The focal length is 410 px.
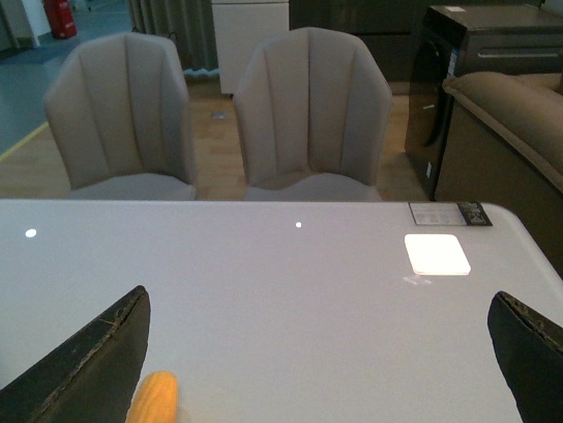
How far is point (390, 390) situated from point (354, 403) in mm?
47

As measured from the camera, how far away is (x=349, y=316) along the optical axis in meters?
0.573

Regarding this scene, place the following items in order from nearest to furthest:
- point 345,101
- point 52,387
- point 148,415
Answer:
1. point 52,387
2. point 148,415
3. point 345,101

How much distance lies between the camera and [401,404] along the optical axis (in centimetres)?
45.7

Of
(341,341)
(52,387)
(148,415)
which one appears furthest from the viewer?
(341,341)

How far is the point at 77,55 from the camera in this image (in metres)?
1.127

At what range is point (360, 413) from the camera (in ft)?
1.476

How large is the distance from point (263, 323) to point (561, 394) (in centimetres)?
50.7

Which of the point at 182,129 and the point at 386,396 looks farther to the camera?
the point at 182,129

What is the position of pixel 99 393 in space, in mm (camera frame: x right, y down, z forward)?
(-34, 34, 77)

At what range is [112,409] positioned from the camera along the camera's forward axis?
82 millimetres

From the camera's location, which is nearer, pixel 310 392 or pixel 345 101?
pixel 310 392

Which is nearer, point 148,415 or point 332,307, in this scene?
point 148,415

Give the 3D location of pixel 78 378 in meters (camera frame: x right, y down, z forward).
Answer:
(-0.035, 0.029, 0.071)

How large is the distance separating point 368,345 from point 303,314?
0.099 m

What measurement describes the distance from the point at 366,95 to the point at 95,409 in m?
1.122

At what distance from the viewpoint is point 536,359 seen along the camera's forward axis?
3.26 inches

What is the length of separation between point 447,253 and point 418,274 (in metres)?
0.079

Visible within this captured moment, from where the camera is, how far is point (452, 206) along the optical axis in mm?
804

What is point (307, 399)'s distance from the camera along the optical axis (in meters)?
0.463

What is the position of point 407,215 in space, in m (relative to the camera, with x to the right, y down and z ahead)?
(0.241, 0.007, 0.787)

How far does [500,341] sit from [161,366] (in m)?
0.472

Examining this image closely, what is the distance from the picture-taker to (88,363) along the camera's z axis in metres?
0.074
